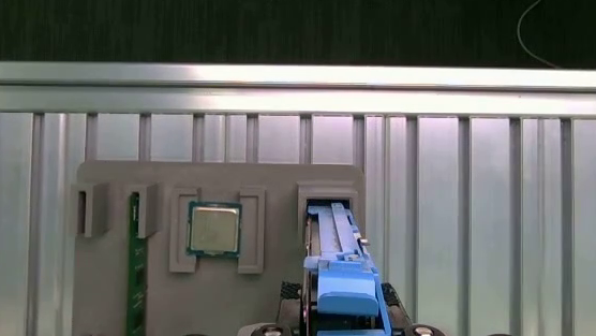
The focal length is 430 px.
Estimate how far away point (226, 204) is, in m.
0.295
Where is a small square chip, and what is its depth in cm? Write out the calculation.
Pixel: (213, 231)
Opposite edges: (213, 255), (215, 203)
Apparent size = √((215 − 213)² + (255 − 203)²) = 52 px
True size ≈ 3.5 cm
Depth = focal length × true size / apparent size = 430 × 3.5 / 52 = 28.9 cm
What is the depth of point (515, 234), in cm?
31.7
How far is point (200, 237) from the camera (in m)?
0.291
